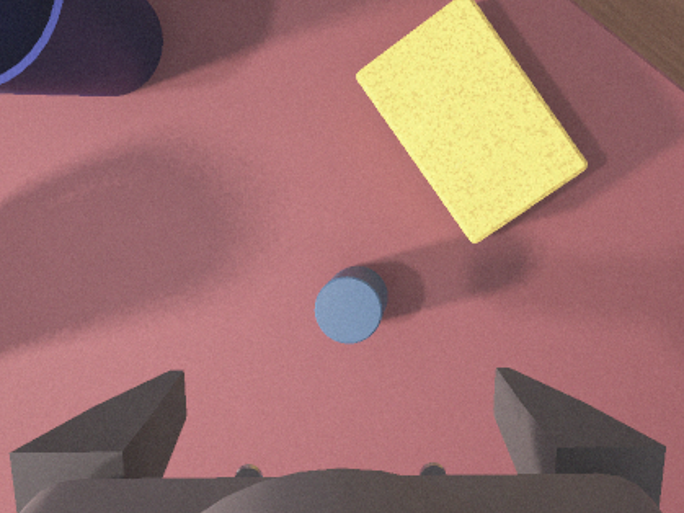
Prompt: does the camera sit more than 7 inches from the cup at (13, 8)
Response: Yes

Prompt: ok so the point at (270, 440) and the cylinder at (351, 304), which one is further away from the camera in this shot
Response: The point at (270, 440) is the farther one.

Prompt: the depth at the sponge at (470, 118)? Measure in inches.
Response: About 11.6 inches from the camera.

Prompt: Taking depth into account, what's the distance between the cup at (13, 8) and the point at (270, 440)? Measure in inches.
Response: Just about 9.7 inches.

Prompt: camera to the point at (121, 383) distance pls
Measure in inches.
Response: 14.3 inches or so.

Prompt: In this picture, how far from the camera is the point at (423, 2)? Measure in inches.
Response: I'd estimate 12.5 inches.

